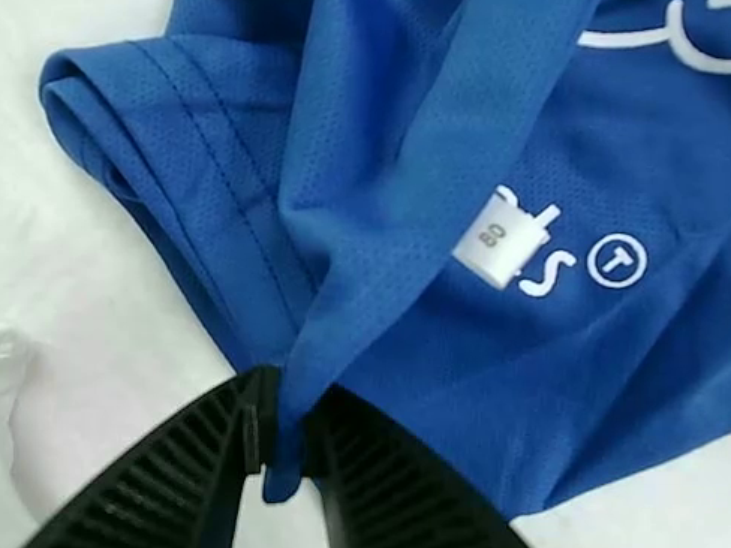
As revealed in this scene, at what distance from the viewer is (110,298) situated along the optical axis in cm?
18.6

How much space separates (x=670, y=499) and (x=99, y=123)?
0.174 m

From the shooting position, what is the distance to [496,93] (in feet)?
0.424

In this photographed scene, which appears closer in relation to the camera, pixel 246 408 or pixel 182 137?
pixel 246 408

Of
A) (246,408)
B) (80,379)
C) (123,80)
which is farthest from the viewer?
(80,379)

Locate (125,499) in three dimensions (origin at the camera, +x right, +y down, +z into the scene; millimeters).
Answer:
(-33, 31, 91)

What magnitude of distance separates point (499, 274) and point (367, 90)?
0.051 metres

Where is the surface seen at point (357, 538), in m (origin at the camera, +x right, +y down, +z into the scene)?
(-0.001, 0.035, 0.088)

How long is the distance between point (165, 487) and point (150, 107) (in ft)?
0.301

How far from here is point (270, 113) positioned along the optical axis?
16.0 cm

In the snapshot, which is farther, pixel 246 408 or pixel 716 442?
pixel 716 442

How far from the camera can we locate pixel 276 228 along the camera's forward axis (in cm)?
16.4

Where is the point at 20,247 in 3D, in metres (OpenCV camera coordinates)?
(-0.097, -0.007, 0.185)

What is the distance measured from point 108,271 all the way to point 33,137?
0.041 metres

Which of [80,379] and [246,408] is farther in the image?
[80,379]

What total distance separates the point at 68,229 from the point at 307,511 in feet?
0.346

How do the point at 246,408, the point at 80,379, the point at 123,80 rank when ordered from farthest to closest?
the point at 80,379 → the point at 123,80 → the point at 246,408

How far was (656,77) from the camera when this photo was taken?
6.04 inches

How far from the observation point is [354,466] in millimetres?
102

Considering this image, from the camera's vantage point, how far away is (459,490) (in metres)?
0.096

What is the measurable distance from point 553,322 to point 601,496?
0.057 meters

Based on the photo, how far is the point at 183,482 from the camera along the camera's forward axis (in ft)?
0.312

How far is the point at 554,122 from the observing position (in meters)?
0.157
